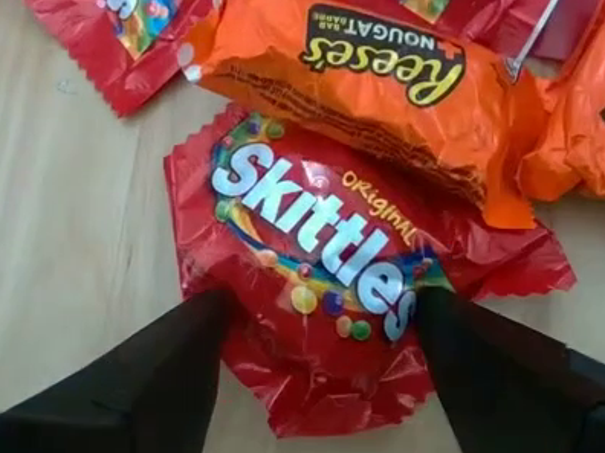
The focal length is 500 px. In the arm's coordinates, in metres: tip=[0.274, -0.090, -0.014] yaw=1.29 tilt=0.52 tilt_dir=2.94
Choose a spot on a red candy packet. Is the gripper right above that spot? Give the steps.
Red candy packet: pixel (313, 229)
Spot straight below the gripper: (328, 314)
Error right in the picture ≈ -0.003 m
Error up in the picture ≈ 0.017 m
Picture right, in the arm's axes = (cos(yaw), sin(yaw)) = (cos(1.29), sin(1.29)) = (0.277, 0.961)
Picture up, in the arm's axes = (-sin(yaw), cos(yaw)) = (-0.961, 0.277)
Move = error right × picture right + error up × picture up = -0.003 × (0.277, 0.961) + 0.017 × (-0.961, 0.277) = (-0.017, 0.002) m
Target = tip + move = (0.274, -0.090) + (-0.017, 0.002) = (0.257, -0.088) m
Length of the move = √((-0.017)² + 0.002²) = 0.017 m
Lined up (within 0.02 m)? 0.017 < 0.02, so yes
